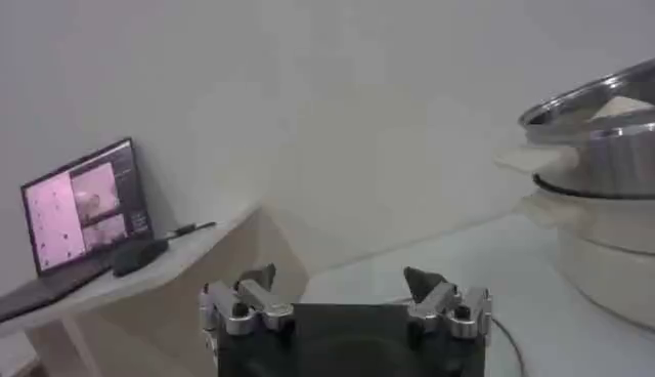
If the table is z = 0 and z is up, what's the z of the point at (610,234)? 4.4 inches.
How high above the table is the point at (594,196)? 6.0 inches.
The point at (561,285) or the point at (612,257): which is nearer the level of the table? The point at (561,285).
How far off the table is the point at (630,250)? 3.8 inches.
